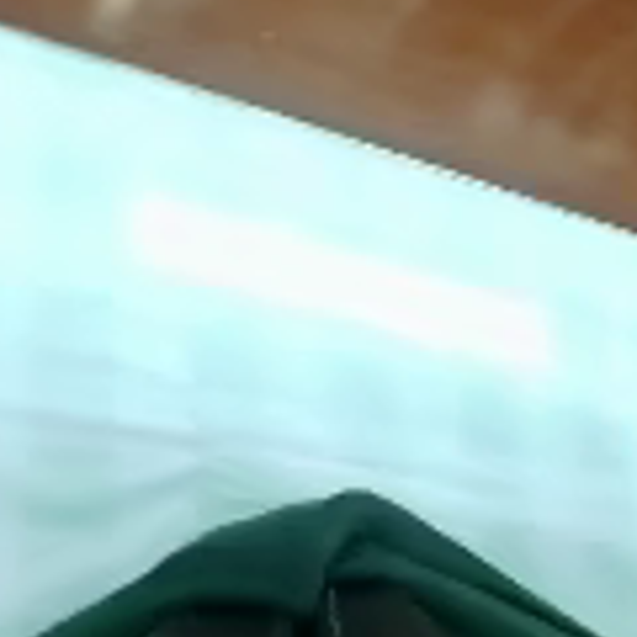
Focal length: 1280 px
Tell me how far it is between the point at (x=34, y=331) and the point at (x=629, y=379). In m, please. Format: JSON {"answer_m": 0.369}
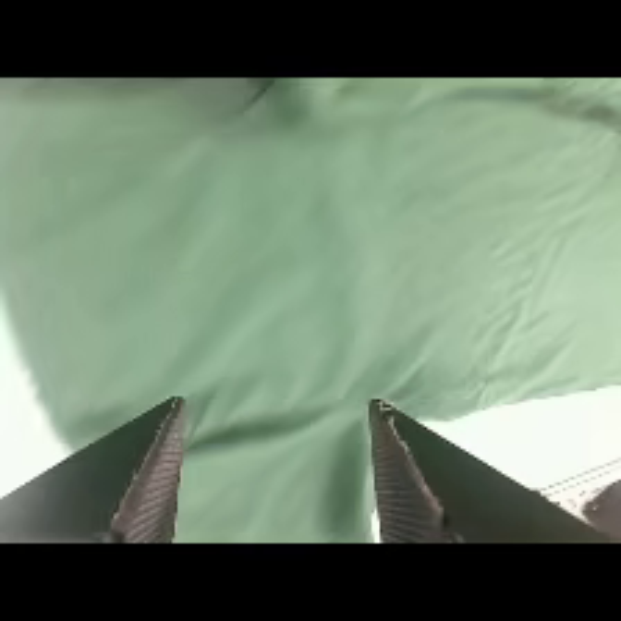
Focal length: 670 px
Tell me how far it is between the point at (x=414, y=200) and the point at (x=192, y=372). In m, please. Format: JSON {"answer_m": 0.130}
